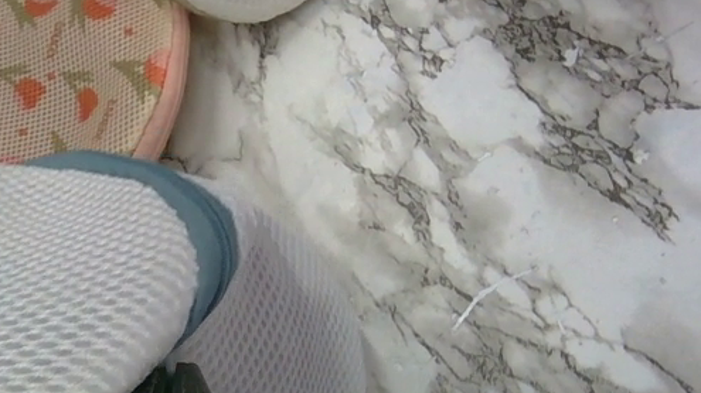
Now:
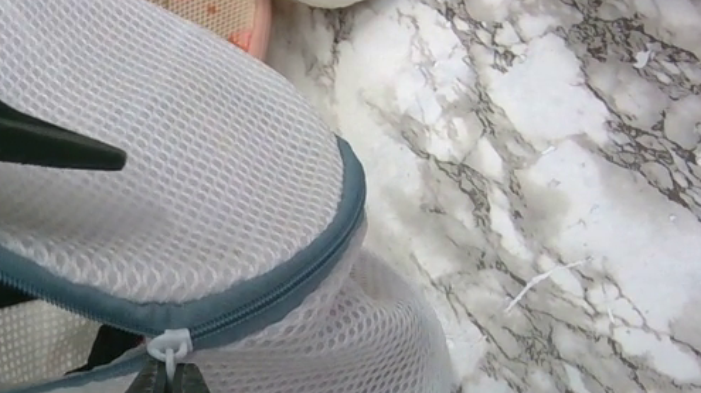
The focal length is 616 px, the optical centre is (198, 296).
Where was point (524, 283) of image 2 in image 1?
[470, 298]
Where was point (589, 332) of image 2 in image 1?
[541, 346]
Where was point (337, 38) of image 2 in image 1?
[263, 53]
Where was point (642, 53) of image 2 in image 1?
[570, 50]
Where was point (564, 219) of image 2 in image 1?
[506, 228]
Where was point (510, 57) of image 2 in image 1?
[439, 62]
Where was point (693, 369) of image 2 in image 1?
[649, 379]
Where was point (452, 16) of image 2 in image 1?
[377, 23]
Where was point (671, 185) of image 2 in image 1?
[611, 186]
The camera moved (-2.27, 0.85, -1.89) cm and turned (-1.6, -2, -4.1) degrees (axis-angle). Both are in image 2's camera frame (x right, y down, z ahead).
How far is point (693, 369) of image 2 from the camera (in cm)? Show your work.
Same point in image 1: (649, 379)
Lens distortion: too large to triangulate
Estimated depth ~ 24.6 cm
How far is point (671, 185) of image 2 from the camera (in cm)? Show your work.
Same point in image 1: (611, 186)
Lens distortion: too large to triangulate
Estimated depth ~ 26.4 cm
